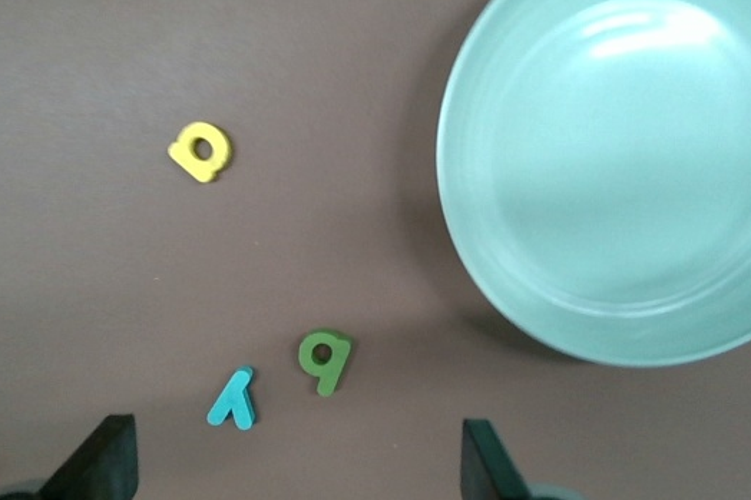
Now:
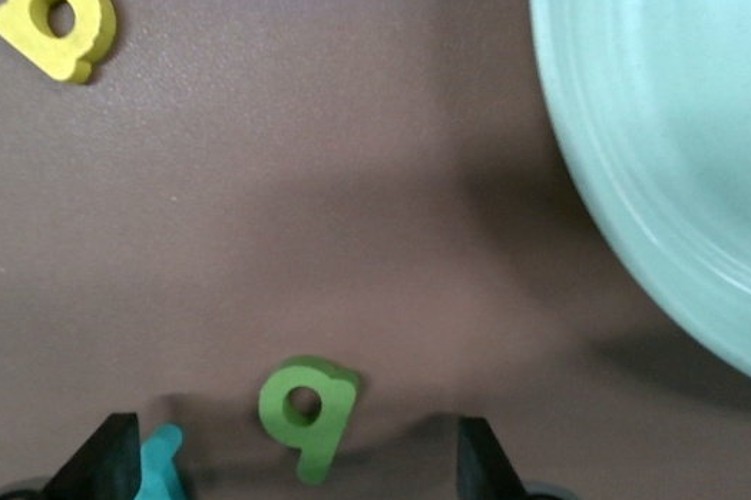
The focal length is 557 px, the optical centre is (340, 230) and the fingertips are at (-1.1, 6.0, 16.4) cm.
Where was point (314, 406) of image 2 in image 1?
[327, 354]
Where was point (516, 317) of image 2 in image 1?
[427, 302]
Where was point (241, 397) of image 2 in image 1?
[288, 349]
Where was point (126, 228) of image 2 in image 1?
[230, 258]
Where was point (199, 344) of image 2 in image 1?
[266, 320]
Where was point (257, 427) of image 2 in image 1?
[296, 365]
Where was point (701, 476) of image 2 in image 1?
[516, 392]
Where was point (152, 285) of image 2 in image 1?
[241, 289]
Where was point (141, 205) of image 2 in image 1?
[238, 246]
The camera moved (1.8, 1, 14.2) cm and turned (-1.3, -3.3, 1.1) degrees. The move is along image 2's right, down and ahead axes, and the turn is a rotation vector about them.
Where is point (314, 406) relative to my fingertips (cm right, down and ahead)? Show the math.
Match in image 1: (327, 354)
Lens distortion: small
Corrected for the turn = (327, 354) rotated by (1.3, 3.3, -1.1) degrees = (361, 341)
Shift in y = 341 - 406 = -65 px
Pixels from centre = 341 - 230 = 111 px
Depth = (focal length × move down - pixels from centre × move ahead) / shift = (557 × 1 - 111 × 14.2) / (-65) = (557 - 1576.2) / (-65) = -1019.2 / (-65) = 15.7 cm
Right of the camera = (x - centre x) × depth / focal length = (314 - 340) × 15.7 / 557 = -0.7 cm
Down from the camera = (y - centre y) × depth / focal length = (406 - 230) × 15.7 / 557 = 5.0 cm
From the fingertips = (right, down, depth) - fingertips = (-0.7, 5.0, 15.7) - (-1.1, 6.0, 16.4) = (0.4, -1.0, -0.7) cm
Would the fingertips close on that exact spot? maybe
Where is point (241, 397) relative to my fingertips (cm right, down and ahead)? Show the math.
Match in image 1: (288, 349)
Lens distortion: small
Corrected for the turn = (288, 349) rotated by (1.3, 3.3, -1.1) degrees = (323, 336)
Shift in x = 323 - 241 = 82 px
Pixels from centre = 323 - 340 = -17 px
Depth = (focal length × move right - pixels from centre × move ahead) / shift = (557 × 1.8 - (-17) × 14.2) / 82 = (1002.6 - (-241.4)) / 82 = 1244 / 82 = 15.2 cm
Right of the camera = (x - centre x) × depth / focal length = (241 - 340) × 15.2 / 557 = -2.7 cm
Down from the camera = (y - centre y) × depth / focal length = (397 - 230) × 15.2 / 557 = 4.6 cm
From the fingertips = (right, down, depth) - fingertips = (-2.7, 4.6, 15.2) - (-1.1, 6.0, 16.4) = (-1.6, -1.4, -1.2) cm
Would the fingertips close on that exact spot? maybe
